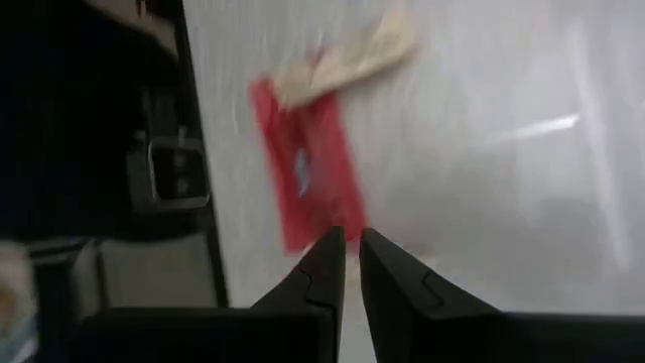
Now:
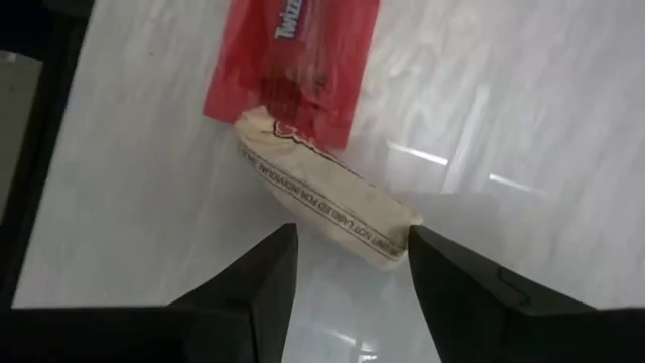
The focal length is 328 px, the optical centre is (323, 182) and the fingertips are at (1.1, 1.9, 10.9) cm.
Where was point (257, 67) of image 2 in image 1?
[299, 216]
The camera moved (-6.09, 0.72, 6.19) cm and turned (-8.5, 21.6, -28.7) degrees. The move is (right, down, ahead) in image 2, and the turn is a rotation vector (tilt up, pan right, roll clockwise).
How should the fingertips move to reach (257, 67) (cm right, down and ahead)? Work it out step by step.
Same point in image 1: (299, 216)
Lens distortion: small
Corrected for the turn = (299, 216) rotated by (8.5, -21.6, 28.7) degrees = (167, 119)
Shift in x = 167 - 257 = -90 px
Pixels from centre = 167 - 323 = -156 px
Depth = (focal length × move right - pixels from centre × move ahead) / shift = (328 × (-6.09) - (-156) × 6.19) / (-90) = (-1997.52 - (-965.64)) / (-90) = -1031.88 / (-90) = 11.5 cm
Right of the camera = (x - centre x) × depth / focal length = (257 - 323) × 11.5 / 328 = -2.3 cm
Down from the camera = (y - centre y) × depth / focal length = (67 - 182) × 11.5 / 328 = -4.0 cm
Offset = (right, down, depth) - fingertips = (-2.3, -4.0, 11.5) - (1.1, 1.9, 10.9) = (-3.4, -5.9, 0.6) cm
If I closed now, would that point be between the fingertips? no
